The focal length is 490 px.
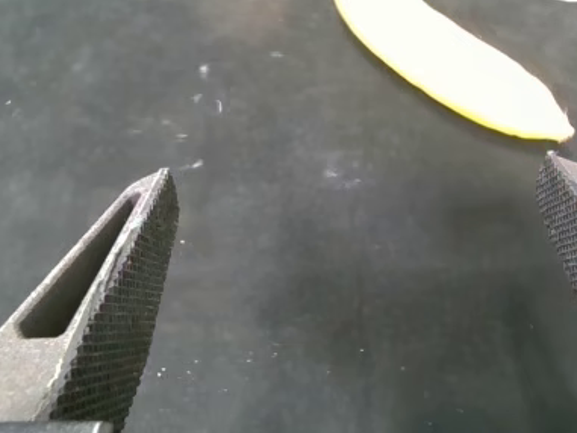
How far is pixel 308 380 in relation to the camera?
0.657 feet

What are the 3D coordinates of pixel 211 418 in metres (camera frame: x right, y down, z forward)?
(-0.030, 0.079, 0.197)

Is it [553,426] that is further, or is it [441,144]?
[441,144]

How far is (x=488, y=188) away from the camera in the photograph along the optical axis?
22.9 centimetres

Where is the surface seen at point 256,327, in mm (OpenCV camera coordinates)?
(-13, 47, 211)

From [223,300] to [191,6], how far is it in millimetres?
183

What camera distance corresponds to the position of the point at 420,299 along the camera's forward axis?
0.689 feet

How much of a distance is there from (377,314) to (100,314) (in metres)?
0.15

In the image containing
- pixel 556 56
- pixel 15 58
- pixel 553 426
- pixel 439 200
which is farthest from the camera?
pixel 15 58

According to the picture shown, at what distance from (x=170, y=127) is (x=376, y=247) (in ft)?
0.40

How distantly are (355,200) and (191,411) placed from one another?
0.11 m

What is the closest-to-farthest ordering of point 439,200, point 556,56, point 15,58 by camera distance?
point 439,200, point 556,56, point 15,58

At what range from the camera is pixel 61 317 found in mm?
83

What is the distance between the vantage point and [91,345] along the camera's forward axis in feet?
0.26

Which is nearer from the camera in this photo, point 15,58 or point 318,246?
point 318,246

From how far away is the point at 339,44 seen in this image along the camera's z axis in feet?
0.89

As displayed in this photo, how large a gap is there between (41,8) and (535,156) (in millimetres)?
297

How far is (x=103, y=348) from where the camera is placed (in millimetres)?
83

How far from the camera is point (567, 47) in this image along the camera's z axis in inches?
10.40

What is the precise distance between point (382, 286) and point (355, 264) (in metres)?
0.02

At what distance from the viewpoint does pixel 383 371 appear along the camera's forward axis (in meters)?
0.20

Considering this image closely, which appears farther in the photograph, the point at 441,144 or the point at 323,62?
the point at 323,62

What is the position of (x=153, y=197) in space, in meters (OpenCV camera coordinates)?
(-0.029, -0.004, 0.107)
